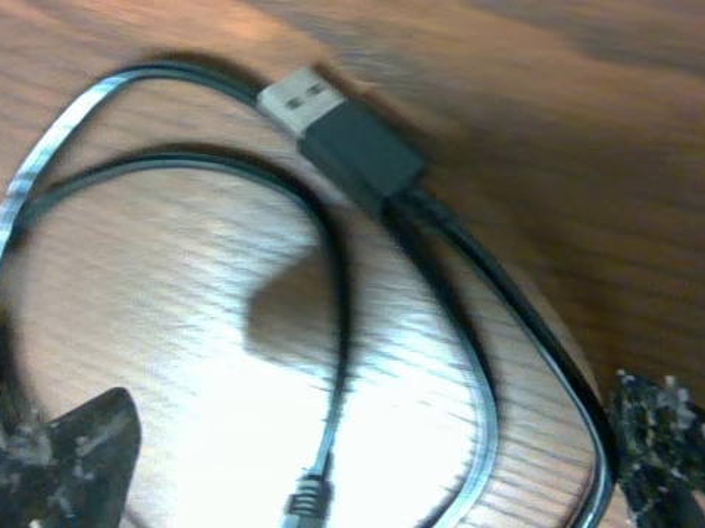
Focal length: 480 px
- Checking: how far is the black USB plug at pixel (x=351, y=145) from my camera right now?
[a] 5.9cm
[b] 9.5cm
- b
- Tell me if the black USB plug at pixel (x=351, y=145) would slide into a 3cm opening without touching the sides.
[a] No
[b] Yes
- b
